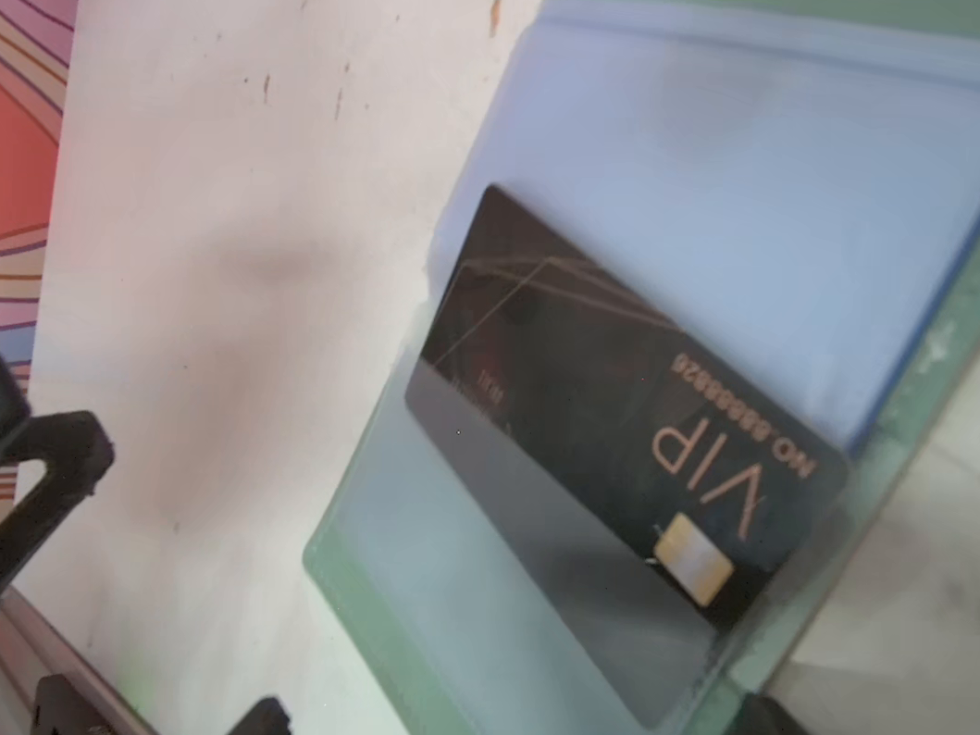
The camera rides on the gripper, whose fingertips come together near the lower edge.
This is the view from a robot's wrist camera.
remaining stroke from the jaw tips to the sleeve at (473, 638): 29 mm
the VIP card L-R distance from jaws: Right 20 mm
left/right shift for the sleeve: Left 6 mm
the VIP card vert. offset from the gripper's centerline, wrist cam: Up 34 mm
